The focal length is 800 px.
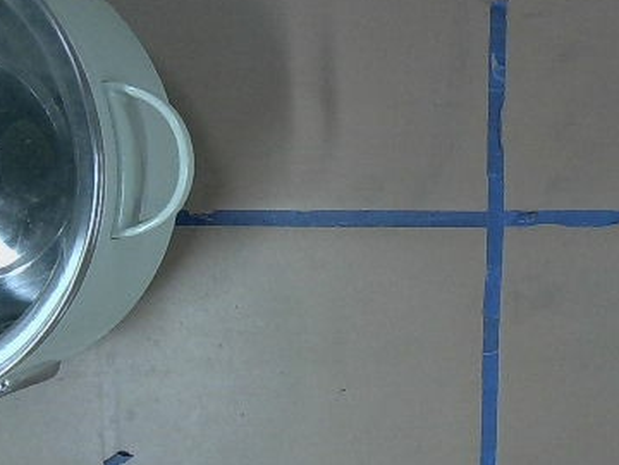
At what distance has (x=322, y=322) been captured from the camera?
19.76 inches

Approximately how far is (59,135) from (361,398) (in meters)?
0.24

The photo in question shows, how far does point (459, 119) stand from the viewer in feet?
1.58

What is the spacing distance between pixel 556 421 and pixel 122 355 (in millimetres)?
279

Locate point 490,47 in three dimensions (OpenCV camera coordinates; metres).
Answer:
(0.107, -0.109, 0.475)

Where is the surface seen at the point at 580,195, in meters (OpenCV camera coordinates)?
(0.163, -0.023, 0.475)

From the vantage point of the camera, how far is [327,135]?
49.2 cm

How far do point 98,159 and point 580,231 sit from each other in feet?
0.92

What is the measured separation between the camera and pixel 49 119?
475 millimetres

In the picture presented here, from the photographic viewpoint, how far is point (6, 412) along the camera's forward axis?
1.753 feet

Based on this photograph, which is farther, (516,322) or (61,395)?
(61,395)

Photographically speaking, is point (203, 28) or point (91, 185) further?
point (203, 28)

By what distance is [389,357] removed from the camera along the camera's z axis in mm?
498

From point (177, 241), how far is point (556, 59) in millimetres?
255

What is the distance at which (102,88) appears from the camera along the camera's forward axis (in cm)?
38.0

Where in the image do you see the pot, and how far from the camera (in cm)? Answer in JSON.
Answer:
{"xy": [110, 310], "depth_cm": 44.6}

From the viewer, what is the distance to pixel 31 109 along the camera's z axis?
476 millimetres

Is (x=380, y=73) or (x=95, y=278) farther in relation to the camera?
(x=380, y=73)
